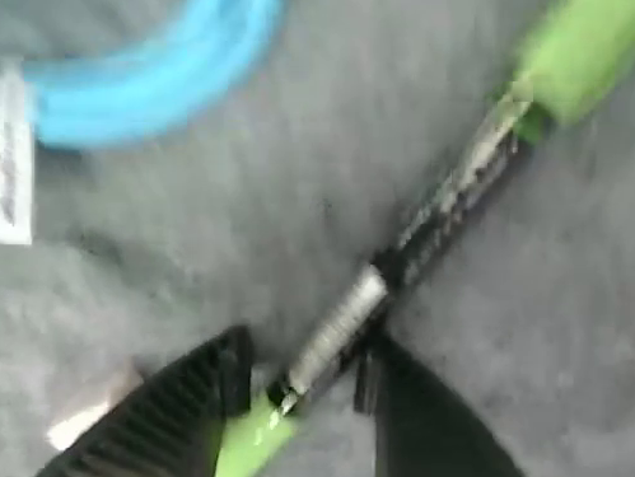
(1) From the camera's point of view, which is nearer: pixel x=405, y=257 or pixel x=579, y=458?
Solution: pixel x=405, y=257
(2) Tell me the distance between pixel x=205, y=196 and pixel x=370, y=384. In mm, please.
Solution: 50 millimetres
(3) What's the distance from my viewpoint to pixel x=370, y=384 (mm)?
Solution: 116 millimetres
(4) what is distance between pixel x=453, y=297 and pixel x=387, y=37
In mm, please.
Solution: 52 millimetres
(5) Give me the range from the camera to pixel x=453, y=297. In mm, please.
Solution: 116 millimetres
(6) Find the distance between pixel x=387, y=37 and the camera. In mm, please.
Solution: 100 millimetres
